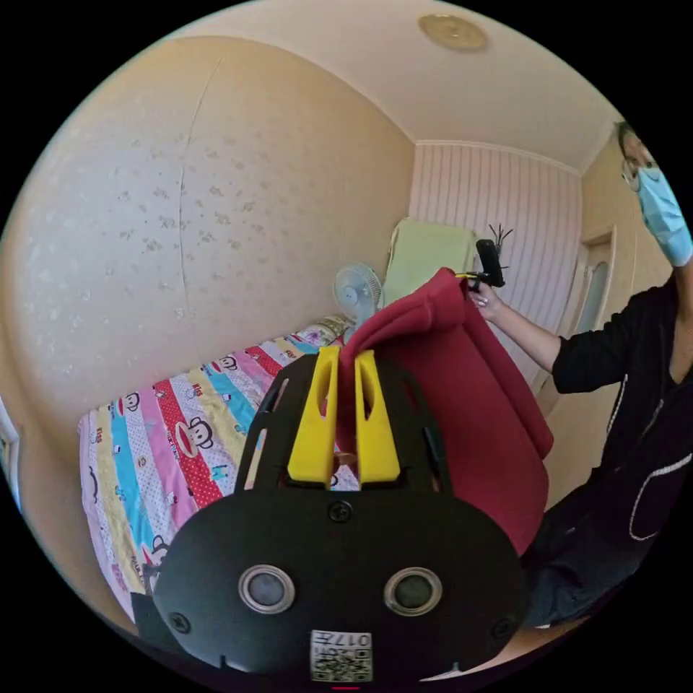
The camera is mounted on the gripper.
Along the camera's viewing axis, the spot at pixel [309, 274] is 1.86 m out.
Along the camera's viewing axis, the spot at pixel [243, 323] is 1.53 m out.
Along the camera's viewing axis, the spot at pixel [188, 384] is 1.15 m out.
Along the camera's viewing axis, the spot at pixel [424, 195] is 2.45 m out.
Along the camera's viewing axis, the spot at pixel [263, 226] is 1.30 m out.
